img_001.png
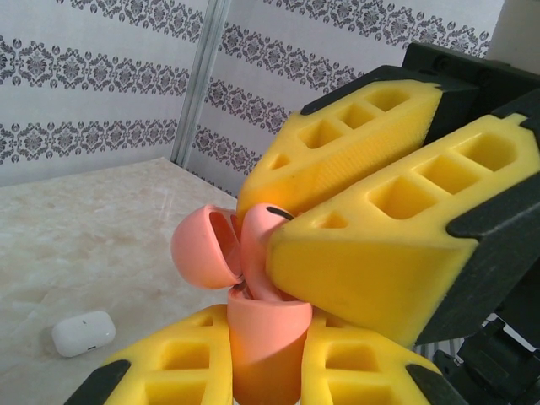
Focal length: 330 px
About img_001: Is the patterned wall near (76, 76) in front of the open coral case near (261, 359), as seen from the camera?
nope

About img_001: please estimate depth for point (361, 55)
Around 0.698 m.

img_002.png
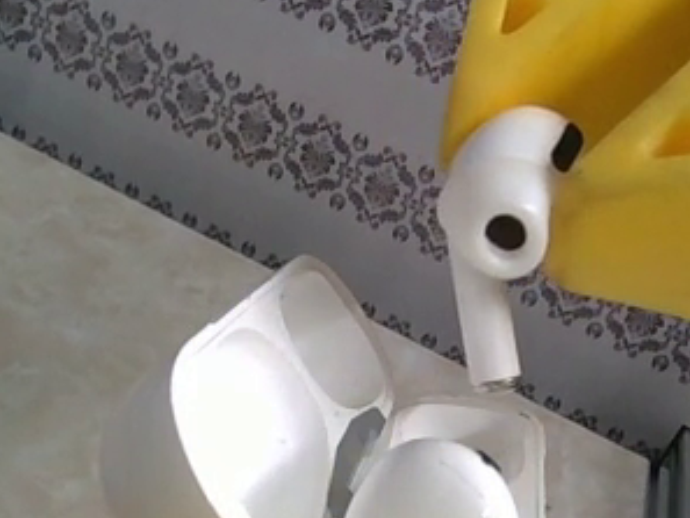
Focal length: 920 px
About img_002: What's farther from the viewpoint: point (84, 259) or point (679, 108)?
Point (84, 259), by depth.

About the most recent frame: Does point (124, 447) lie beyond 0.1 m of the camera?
nope

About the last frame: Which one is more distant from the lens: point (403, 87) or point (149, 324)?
I think point (403, 87).

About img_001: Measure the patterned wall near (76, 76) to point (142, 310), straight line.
~0.446 m

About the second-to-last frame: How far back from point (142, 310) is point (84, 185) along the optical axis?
0.217 m more distance.

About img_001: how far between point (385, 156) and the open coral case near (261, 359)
About 0.062 m, straight-line.

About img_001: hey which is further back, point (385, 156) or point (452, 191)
Probably point (385, 156).

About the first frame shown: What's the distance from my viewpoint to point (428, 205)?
0.068 m, roughly.

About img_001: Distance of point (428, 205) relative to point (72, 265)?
I get 0.501 m.

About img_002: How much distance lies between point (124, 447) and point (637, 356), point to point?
My estimate is 0.709 m.

